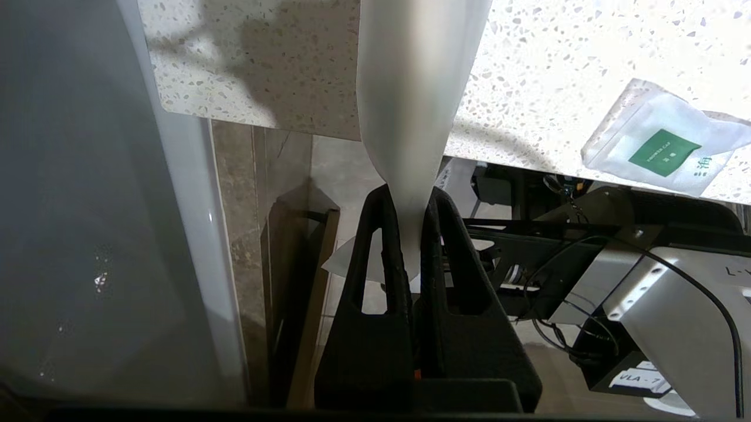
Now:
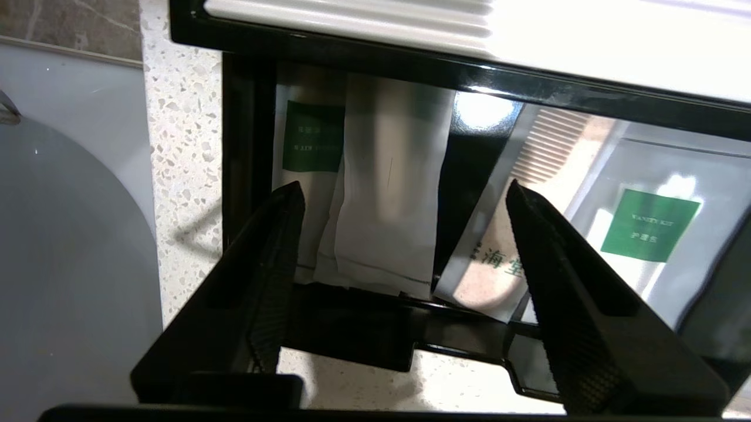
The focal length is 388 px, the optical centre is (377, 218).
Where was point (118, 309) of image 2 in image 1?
[92, 134]
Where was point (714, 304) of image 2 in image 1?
out of view
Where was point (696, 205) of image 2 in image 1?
out of view
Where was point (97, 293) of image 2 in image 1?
[65, 116]
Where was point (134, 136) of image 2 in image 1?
out of view
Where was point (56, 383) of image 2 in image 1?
[49, 213]
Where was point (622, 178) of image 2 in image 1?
out of view
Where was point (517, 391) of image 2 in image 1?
out of view
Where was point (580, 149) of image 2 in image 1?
out of view
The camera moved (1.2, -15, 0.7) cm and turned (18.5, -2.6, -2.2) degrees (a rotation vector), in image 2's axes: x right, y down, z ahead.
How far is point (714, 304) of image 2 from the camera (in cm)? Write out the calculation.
In image 1: out of view, so can't triangulate
Depth ≈ 16.1 cm
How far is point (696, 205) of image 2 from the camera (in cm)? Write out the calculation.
In image 1: out of view, so can't triangulate
Depth ≈ 15.0 cm
